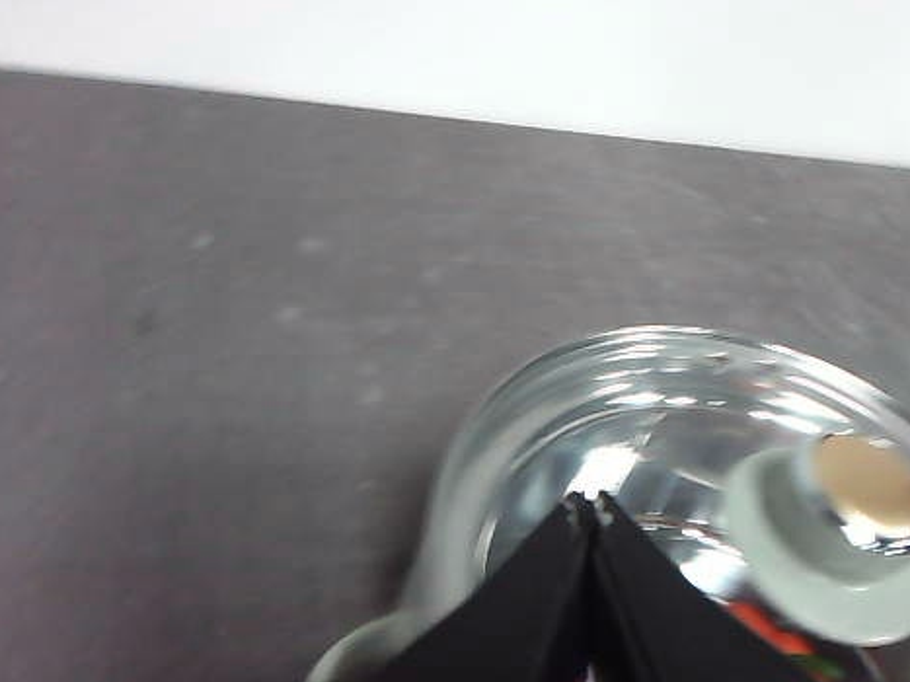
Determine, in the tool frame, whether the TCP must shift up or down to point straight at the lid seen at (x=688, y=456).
Shift down.

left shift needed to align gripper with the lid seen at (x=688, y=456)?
No.

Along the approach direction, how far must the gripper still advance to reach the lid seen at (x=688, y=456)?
About 22.7 centimeters along the axis.

